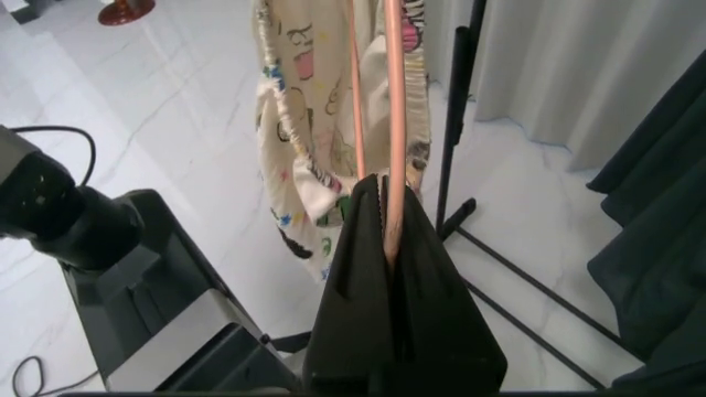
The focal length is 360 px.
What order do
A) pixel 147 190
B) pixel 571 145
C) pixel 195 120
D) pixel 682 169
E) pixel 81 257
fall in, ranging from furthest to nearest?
pixel 195 120 → pixel 571 145 → pixel 682 169 → pixel 147 190 → pixel 81 257

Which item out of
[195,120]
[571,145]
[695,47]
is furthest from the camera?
[195,120]

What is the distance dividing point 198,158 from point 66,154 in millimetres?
690

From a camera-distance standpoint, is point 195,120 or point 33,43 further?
point 33,43

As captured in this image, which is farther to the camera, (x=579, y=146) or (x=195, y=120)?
(x=195, y=120)

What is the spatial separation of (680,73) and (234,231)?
1.461m

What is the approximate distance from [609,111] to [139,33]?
271.2 cm

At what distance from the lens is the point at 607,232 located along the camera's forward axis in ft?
3.800

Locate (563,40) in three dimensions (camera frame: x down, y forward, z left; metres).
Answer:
(-0.506, 1.111, -0.670)

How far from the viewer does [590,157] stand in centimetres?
125.5

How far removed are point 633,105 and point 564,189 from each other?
0.337 meters

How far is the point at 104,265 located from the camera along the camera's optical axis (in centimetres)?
41.2

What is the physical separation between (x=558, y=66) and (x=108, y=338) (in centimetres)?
136.7

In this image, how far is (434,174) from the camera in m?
1.384

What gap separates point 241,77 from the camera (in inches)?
74.36

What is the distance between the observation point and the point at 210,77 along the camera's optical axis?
6.364 ft

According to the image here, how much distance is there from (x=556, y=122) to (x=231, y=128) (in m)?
1.375

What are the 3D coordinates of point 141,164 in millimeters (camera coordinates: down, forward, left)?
(-161, 1619, 962)

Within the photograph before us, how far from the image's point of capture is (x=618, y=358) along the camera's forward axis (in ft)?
3.092

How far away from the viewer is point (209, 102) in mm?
1811

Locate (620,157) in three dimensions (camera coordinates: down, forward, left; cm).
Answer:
(-8.9, 73.1, -56.0)

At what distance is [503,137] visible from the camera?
1.454 m

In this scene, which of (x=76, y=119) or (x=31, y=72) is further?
(x=31, y=72)
